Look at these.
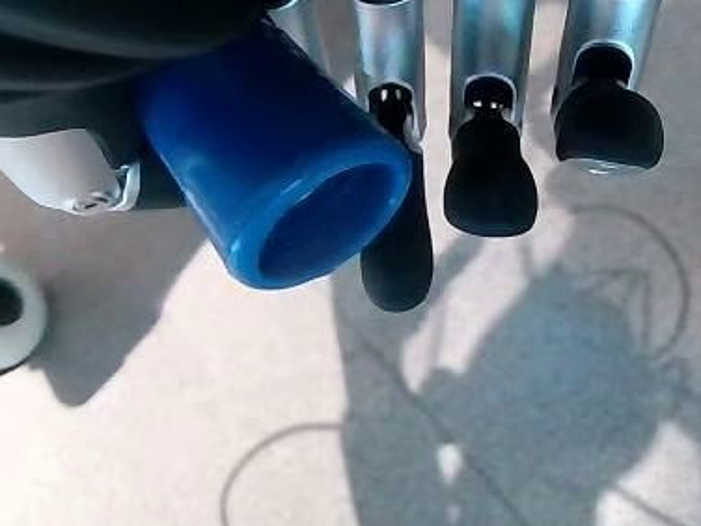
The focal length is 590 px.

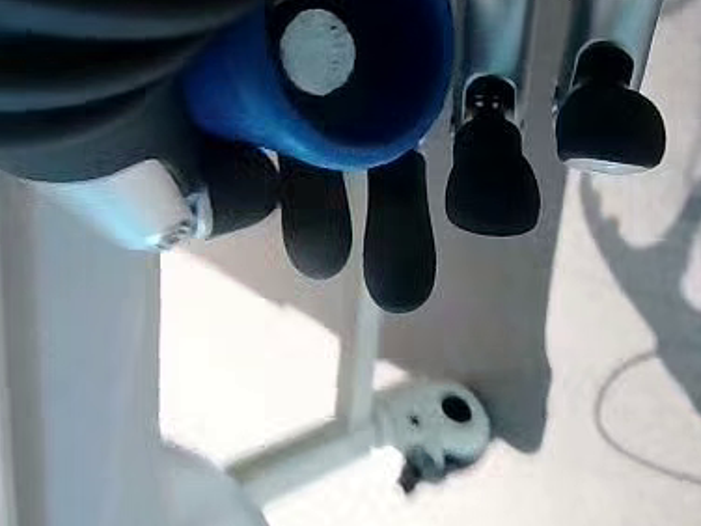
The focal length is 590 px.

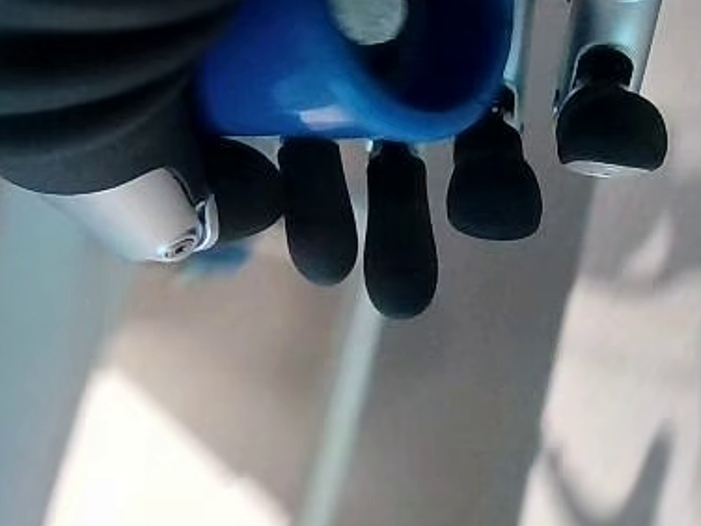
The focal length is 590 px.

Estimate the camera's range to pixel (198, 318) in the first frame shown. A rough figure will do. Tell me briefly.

Roughly 49 centimetres.

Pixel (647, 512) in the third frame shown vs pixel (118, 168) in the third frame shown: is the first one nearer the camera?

no

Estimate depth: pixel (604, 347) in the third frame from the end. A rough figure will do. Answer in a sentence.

Its depth is about 38 centimetres.

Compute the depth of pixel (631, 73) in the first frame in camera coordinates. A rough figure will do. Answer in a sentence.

It's 13 centimetres away.

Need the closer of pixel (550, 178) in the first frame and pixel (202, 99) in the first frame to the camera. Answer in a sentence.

Pixel (202, 99) in the first frame is closer.

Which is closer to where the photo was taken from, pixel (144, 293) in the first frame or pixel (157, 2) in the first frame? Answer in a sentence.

Pixel (157, 2) in the first frame is nearer.

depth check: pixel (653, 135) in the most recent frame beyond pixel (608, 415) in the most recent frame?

no

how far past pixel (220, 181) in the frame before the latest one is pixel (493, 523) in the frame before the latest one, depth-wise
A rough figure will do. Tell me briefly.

About 62 centimetres.

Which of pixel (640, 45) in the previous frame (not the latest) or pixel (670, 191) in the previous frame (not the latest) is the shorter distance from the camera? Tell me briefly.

Pixel (640, 45) in the previous frame (not the latest), it seems.

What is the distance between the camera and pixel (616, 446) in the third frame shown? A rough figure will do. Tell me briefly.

Estimated at 54 centimetres.

